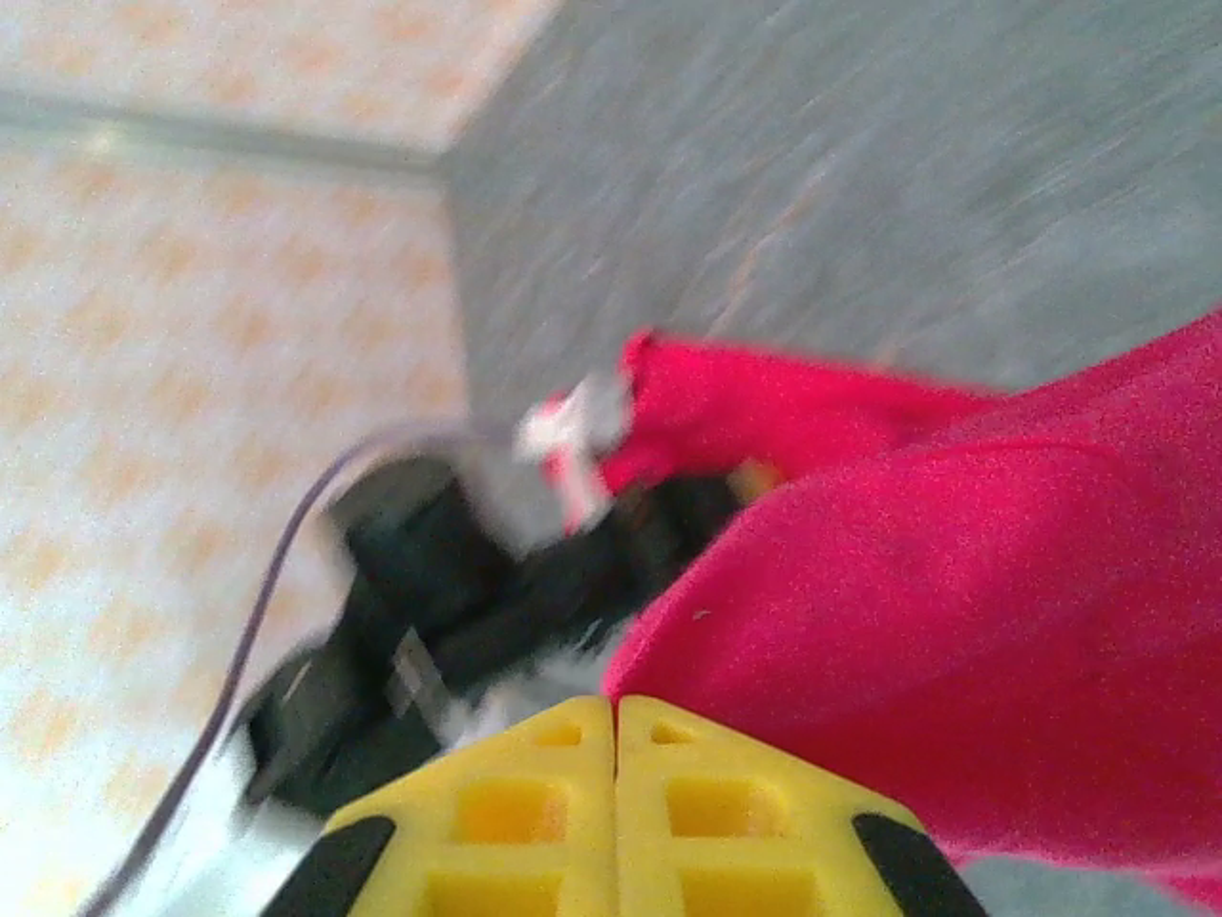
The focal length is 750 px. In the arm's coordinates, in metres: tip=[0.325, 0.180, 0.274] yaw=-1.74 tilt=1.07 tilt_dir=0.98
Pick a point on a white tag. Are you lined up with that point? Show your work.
White tag: pixel (573, 430)
Going straight down, the gripper lands: right of the picture
Gap right in the picture ≈ -0.269 m
Gap up in the picture ≈ 0.022 m
Picture right, in the arm's axes = (cos(yaw), sin(yaw)) = (cos(-1.74), sin(-1.74)) = (-0.168, -0.986)
Picture up, in the arm's axes = (-sin(yaw), cos(yaw)) = (0.986, -0.168)
Move = gap right * picture right + gap up * picture up = -0.269 * (-0.168, -0.986) + 0.022 * (0.986, -0.168) = (0.067, 0.262) m
New position = tip + move = (0.325, 0.180) + (0.067, 0.262) = (0.392, 0.442) m
Distance to move = sqrt(0.067^2 + 0.262^2) = 0.270 m
Lined up (within 0.02 m)? 0.270 >= 0.02, so no
